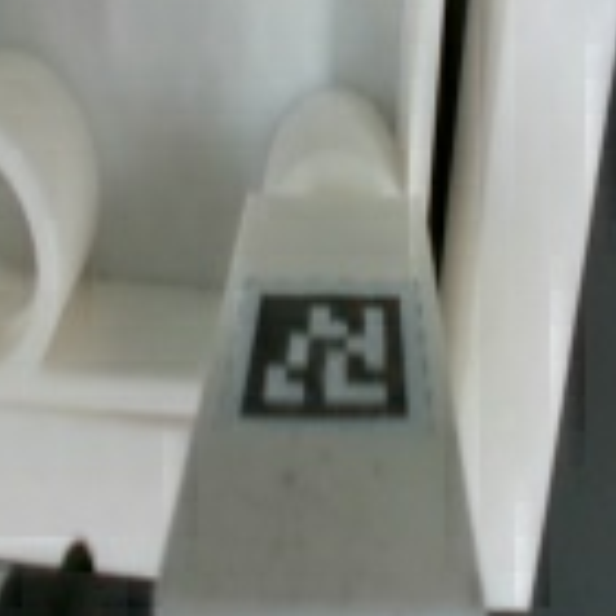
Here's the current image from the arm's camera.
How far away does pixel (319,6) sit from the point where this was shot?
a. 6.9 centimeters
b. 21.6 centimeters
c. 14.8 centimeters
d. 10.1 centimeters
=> c. 14.8 centimeters
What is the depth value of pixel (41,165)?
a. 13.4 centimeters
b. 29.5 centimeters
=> a. 13.4 centimeters
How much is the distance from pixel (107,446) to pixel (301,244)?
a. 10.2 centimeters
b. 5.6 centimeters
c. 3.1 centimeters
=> b. 5.6 centimeters
